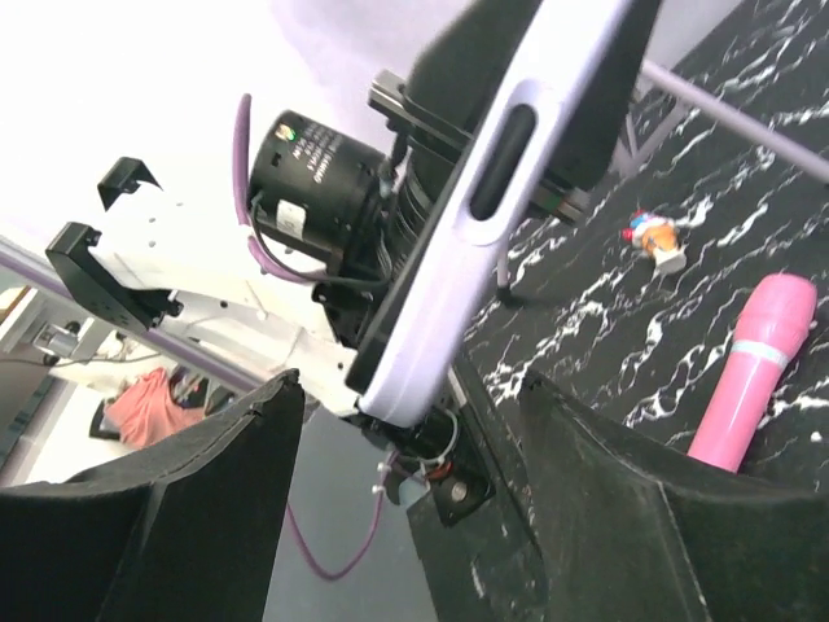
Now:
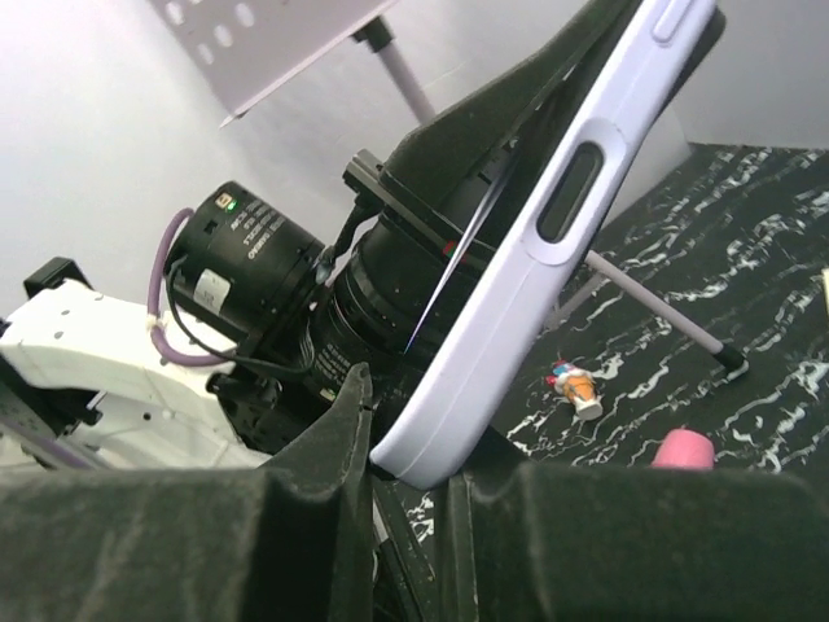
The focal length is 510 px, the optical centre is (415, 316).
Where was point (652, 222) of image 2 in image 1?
[760, 27]
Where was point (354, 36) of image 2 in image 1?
out of view
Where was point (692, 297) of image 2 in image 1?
[805, 116]
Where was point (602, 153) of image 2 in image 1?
moved
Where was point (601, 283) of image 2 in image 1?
[690, 115]
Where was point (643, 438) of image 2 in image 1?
[733, 288]
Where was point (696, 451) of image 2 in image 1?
[793, 299]
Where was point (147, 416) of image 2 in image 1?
[224, 304]
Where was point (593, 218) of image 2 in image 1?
moved
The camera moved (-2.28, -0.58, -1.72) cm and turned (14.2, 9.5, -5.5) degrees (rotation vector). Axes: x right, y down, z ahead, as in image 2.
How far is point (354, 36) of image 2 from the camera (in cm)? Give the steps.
Same point in image 1: out of view, so can't triangulate
Depth ≈ 43.7 cm
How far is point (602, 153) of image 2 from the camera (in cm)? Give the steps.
Same point in image 1: it moved, so can't triangulate
Depth ≈ 8.3 cm
